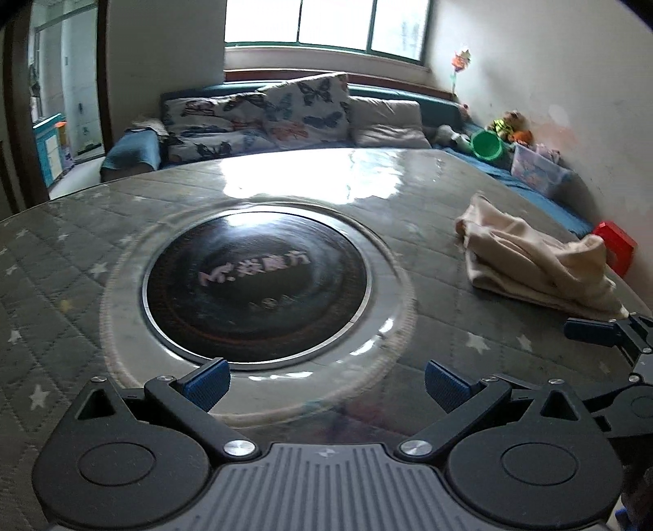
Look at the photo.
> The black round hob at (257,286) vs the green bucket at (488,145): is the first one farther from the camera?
No.
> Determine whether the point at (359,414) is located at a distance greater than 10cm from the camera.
Yes.
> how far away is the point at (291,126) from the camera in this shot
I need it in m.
1.629m.
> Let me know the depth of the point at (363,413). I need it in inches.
7.7in.
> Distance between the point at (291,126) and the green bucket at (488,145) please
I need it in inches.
57.5in.
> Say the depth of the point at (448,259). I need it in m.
0.339m.
